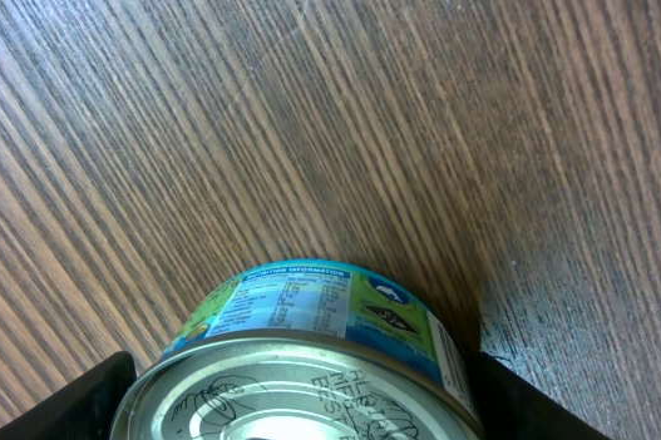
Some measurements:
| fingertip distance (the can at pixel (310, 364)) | 28 millimetres |
